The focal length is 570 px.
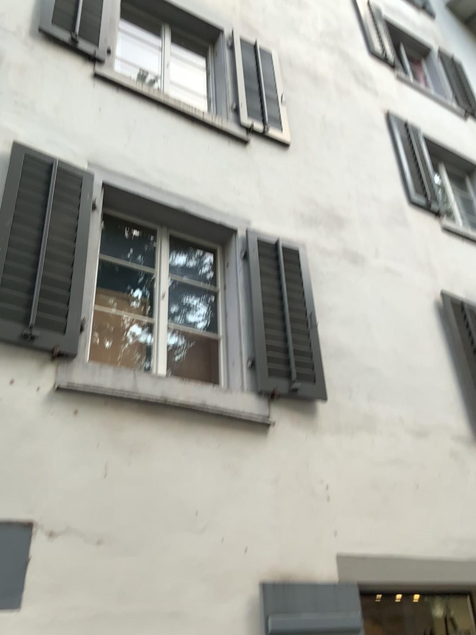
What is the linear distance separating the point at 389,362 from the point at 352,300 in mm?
594

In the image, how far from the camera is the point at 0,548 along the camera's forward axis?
2617 mm

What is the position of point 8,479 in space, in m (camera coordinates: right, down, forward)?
(-1.11, 0.79, 2.76)

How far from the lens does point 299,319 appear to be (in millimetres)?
4246

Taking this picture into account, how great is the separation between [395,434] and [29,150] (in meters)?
3.28

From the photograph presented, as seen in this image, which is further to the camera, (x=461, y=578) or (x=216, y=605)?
(x=461, y=578)

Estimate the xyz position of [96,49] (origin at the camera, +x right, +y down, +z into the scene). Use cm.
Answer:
(-112, -212, 450)

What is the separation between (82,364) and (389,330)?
2.76 meters

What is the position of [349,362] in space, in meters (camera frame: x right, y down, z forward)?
(0.87, 0.35, 4.46)

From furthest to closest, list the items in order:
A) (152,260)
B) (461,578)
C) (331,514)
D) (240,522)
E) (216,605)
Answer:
(152,260)
(461,578)
(331,514)
(240,522)
(216,605)

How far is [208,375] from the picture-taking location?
407cm

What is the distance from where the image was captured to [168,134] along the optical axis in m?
4.59

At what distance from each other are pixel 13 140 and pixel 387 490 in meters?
3.45

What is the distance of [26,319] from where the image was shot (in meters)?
3.12

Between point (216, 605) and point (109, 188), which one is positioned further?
point (109, 188)

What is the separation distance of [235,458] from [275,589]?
76 centimetres

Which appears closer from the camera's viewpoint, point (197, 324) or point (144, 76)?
point (197, 324)

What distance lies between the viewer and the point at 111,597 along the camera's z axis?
2.76 metres

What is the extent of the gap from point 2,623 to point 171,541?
2.88 ft

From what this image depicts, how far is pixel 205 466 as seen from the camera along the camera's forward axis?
336 centimetres

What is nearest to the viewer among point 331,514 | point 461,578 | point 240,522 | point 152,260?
point 240,522

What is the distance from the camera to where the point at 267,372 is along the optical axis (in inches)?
154

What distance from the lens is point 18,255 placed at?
3.24m
